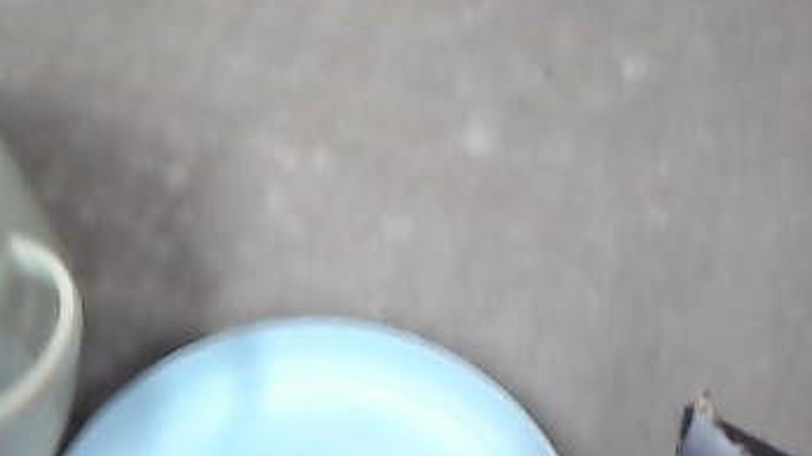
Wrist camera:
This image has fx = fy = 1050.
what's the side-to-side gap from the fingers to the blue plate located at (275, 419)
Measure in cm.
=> left by 1.4 centimetres
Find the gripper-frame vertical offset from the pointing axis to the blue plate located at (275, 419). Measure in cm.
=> down by 14.8 centimetres
